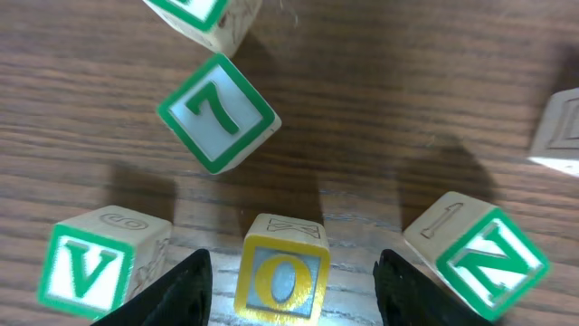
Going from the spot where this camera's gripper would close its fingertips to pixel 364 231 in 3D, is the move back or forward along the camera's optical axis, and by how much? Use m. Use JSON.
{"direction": "forward", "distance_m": 0.033}

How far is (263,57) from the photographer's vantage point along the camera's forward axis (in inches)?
4.91

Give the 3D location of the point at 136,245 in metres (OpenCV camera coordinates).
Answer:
(-0.054, 0.028, 0.101)

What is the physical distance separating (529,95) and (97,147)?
188 millimetres

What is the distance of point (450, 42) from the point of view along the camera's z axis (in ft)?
0.402

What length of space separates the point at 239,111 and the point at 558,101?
0.418ft

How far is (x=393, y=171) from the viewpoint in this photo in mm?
126

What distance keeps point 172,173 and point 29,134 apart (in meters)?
0.066

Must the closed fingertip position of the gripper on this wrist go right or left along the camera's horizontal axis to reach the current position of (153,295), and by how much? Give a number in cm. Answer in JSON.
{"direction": "left", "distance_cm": 3.0}

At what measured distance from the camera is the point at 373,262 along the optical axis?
12.9 cm

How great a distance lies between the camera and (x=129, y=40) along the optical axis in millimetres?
125

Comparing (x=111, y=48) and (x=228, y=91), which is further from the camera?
(x=111, y=48)

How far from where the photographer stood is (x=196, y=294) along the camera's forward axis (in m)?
0.081

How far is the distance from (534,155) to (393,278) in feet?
0.300

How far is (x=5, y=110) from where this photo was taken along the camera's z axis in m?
0.129

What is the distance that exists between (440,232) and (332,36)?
3.49 inches

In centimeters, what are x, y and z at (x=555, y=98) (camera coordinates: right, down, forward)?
(10.9, -2.7, 12.0)

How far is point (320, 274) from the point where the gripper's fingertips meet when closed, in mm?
11

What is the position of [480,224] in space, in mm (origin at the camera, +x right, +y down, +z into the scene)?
(63, 20, 97)

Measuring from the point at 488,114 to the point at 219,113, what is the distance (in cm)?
11.1

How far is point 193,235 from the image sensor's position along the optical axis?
0.130m

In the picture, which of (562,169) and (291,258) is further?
(562,169)

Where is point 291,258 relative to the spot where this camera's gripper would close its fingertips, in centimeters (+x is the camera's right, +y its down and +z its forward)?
(0.1, -0.3, 0.1)

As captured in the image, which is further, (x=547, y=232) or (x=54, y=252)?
(x=547, y=232)

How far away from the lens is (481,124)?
124mm
